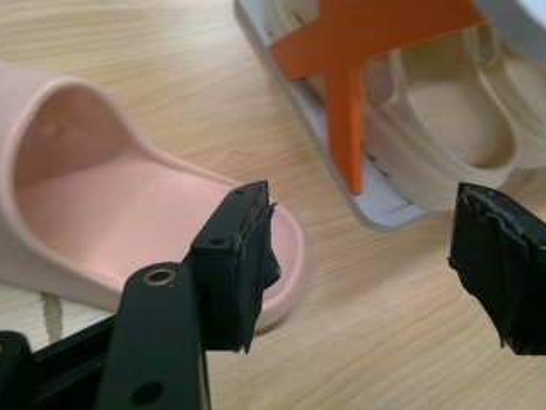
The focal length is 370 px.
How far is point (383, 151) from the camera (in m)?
0.265
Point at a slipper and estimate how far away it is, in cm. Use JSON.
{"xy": [91, 207], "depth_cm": 22.4}
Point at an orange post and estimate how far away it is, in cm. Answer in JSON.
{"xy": [359, 29], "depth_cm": 19.9}
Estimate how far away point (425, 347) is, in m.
0.241
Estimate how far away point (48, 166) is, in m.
0.213
